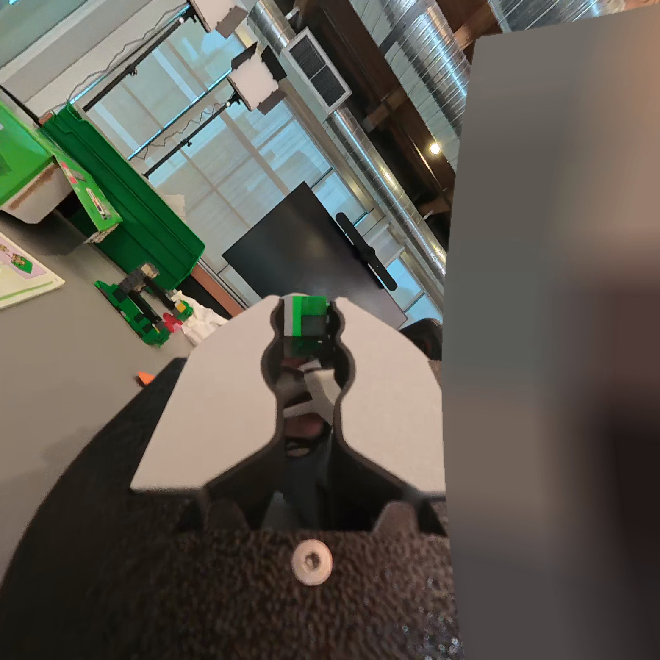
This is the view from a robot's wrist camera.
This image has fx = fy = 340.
Next, the distance between the spot at (x=392, y=447) and the green bin at (x=129, y=200).
Answer:
Roughly 2.0 feet
Distance of the green bin at (x=129, y=200) from the lens?
Answer:
Roughly 1.7 feet
What's the distance to the spot at (x=407, y=112) from the camera position?
Answer:
Roughly 11.1 feet
Along the viewing direction, how far away is the spot at (x=209, y=42)?
Answer:
Roughly 12.0 feet
Need the farther of the spot at (x=278, y=229) and the spot at (x=388, y=184) from the camera.
Answer:
The spot at (x=388, y=184)
What's the straight distance from the spot at (x=278, y=229) over to the spot at (x=342, y=16)?
Answer:
Roughly 6.8 feet
In three-dimensional space, how far apart are the spot at (x=209, y=42) and the spot at (x=418, y=444)?
Answer:
Roughly 16.5 feet
